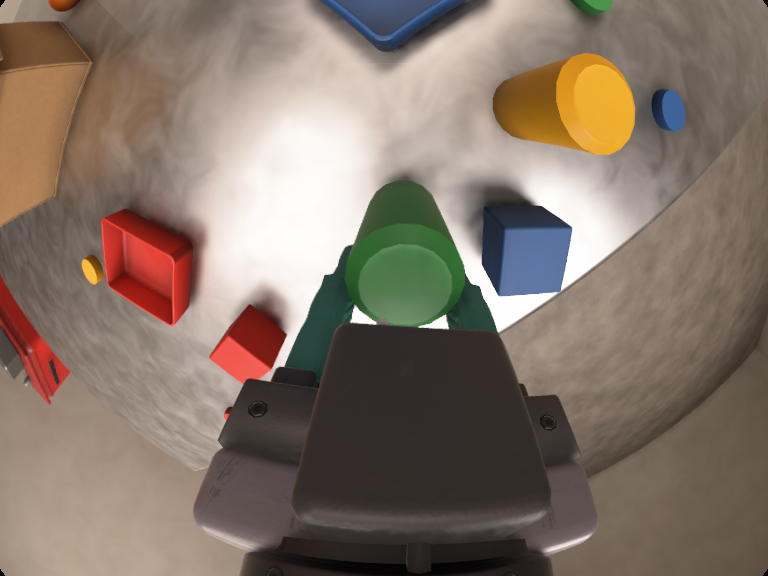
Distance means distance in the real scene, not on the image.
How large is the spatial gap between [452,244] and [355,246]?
3.6 cm

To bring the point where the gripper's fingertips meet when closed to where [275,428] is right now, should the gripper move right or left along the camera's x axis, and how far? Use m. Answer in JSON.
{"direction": "left", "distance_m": 0.033}

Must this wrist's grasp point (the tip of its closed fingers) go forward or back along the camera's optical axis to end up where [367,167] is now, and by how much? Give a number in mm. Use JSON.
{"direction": "forward", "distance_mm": 23}

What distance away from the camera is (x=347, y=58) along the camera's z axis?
14.9 centimetres

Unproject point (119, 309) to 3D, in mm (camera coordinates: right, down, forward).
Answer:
(-373, 30, 282)

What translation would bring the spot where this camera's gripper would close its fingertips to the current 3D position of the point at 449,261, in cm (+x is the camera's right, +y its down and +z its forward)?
(1.4, 0.6, -6.5)

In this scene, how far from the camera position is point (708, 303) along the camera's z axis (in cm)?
113.4

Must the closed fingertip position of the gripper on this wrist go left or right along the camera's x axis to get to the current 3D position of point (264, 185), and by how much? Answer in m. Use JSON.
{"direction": "left", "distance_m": 0.102}

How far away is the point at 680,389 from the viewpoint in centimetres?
166.3

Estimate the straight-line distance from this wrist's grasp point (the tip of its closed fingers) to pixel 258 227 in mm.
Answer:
128

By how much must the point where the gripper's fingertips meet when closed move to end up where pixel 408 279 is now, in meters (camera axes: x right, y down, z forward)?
(-0.001, 0.013, -0.061)

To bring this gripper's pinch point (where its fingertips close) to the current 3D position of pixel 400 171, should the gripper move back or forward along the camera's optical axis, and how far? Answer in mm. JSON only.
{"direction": "forward", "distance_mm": 23}

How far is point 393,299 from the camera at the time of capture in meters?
0.111

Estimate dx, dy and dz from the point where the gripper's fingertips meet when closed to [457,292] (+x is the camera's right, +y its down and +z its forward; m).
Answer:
(0.019, 0.018, -0.056)

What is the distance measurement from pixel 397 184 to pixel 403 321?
90 mm

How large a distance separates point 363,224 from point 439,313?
0.170ft

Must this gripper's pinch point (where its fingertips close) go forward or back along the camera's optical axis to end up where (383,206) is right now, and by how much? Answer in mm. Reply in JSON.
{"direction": "back", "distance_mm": 40}

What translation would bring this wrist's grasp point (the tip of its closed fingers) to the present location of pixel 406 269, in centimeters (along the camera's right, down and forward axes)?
(-0.2, 0.9, -6.4)

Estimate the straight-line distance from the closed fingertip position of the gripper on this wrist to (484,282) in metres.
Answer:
0.101

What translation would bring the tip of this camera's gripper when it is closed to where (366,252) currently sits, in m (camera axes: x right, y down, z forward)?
(-0.016, 0.003, -0.065)
